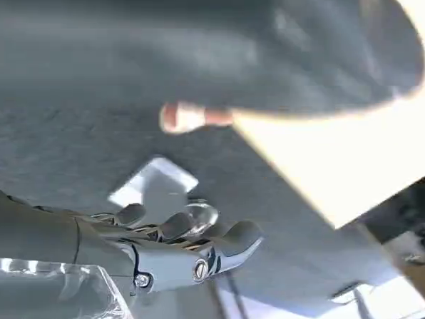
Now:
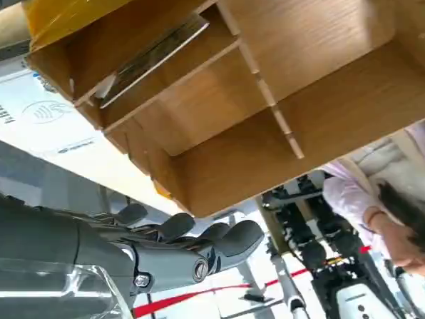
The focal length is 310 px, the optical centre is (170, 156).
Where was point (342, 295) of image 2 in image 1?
out of view
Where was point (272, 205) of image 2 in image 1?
[424, 258]
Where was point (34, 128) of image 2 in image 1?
out of view
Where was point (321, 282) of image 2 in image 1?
out of view
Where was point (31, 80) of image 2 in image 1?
out of view
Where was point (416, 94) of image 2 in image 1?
out of view
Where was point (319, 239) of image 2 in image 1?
out of view
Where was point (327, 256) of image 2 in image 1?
out of view
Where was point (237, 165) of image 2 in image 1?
out of view
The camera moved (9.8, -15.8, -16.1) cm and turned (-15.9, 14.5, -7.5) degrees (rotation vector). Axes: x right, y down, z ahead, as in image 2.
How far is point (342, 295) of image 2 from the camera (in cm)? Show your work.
Same point in image 1: out of view, so can't triangulate
Estimated depth ≈ 154.6 cm
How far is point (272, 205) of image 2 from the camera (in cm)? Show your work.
Same point in image 1: (424, 258)
Lens distortion: too large to triangulate
Estimated depth ≈ 198.5 cm
